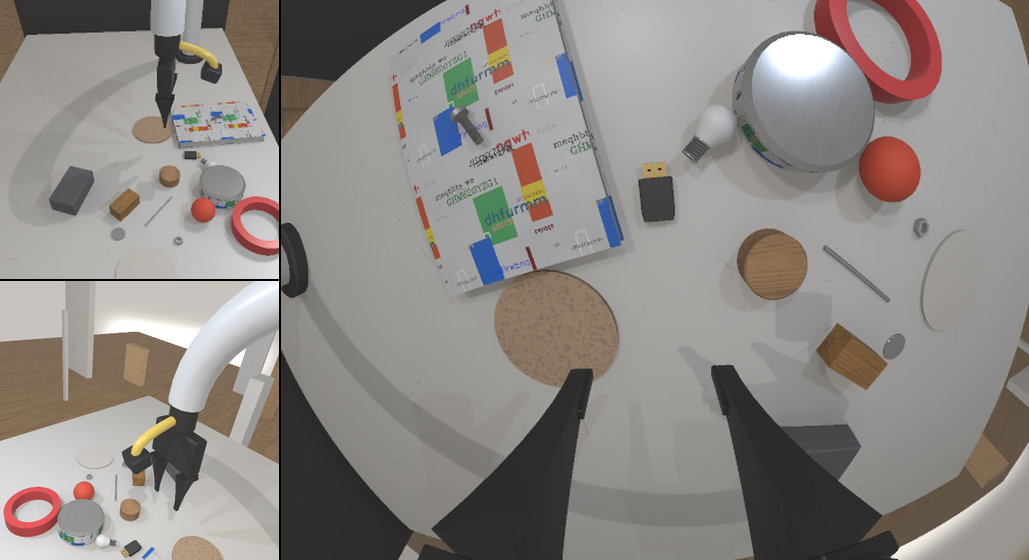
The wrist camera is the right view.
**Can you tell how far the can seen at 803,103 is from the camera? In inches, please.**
I'd estimate 5.6 in.

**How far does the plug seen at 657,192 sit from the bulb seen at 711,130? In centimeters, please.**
The distance is about 4.9 cm.

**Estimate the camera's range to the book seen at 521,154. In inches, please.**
6.7 in or so.

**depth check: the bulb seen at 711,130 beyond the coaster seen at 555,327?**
No

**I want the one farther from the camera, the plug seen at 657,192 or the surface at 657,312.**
I'd go with the surface at 657,312.

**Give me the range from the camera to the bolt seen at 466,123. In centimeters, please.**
Roughly 15.6 cm.

